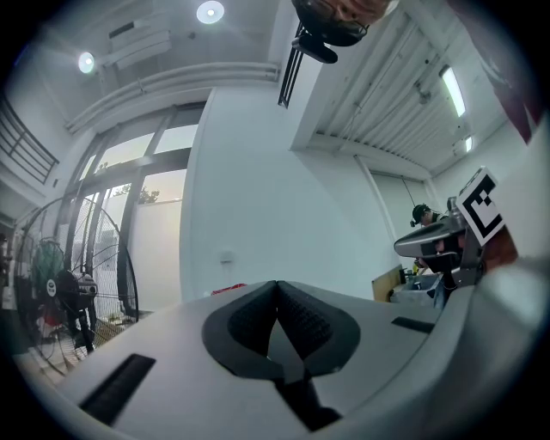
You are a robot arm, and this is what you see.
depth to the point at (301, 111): 1.18 m
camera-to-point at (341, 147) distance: 1.75 m
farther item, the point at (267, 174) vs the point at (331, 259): the point at (267, 174)
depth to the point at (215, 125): 1.59 m
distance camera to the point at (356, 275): 1.21 m
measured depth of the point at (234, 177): 1.34 m
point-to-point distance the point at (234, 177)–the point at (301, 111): 1.05 m
